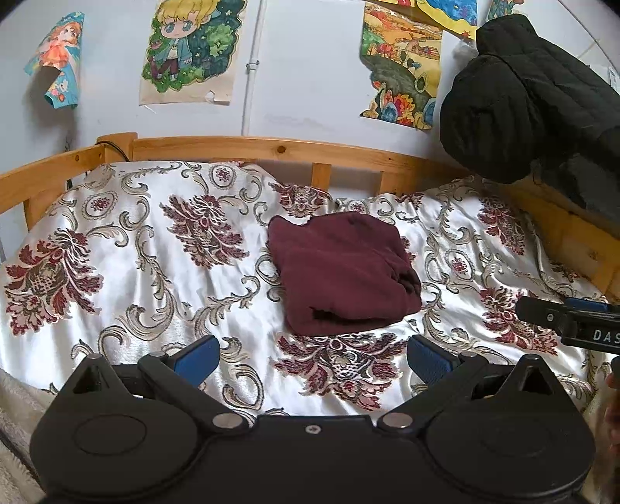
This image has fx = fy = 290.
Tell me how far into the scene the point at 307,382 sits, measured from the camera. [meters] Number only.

0.293

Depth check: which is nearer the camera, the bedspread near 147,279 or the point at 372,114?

bedspread near 147,279

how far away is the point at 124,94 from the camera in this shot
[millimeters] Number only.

552

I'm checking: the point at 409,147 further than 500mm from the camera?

yes

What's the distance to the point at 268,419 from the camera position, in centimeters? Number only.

6.1

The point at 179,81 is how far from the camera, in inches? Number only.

22.8

